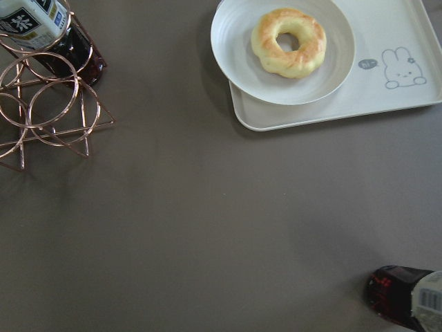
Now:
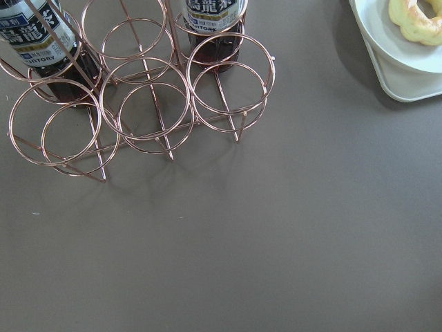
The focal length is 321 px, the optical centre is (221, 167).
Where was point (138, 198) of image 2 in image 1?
out of view
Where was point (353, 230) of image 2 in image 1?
[183, 253]
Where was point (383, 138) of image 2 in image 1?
[231, 165]
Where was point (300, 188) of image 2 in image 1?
[139, 206]
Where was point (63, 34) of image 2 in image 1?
out of view
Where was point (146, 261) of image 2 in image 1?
out of view
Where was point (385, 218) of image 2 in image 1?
[218, 244]
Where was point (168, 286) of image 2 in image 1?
out of view
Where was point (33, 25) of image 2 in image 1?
out of view
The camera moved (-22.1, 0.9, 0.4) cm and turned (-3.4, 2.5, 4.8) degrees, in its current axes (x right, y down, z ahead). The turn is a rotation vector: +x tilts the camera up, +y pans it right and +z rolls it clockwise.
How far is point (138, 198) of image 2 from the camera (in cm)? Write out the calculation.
In image 1: out of view, so can't triangulate
Depth ≈ 40.7 cm
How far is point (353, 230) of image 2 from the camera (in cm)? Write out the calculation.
In image 1: (183, 253)
Lens distortion: small
Corrected for the turn = (183, 253) rotated by (3.4, -2.5, -4.8) degrees = (176, 237)
Parallax in x = 176 - 353 = -177 px
Pixels from centre = 176 - 221 = -45 px
Depth = (focal length · move right - pixels from centre · move ahead) / parallax = (321 · (-22.1) - (-45) · 0.4) / (-177) = (-7094.1 - (-18)) / (-177) = -7076.1 / (-177) = 40.0 cm
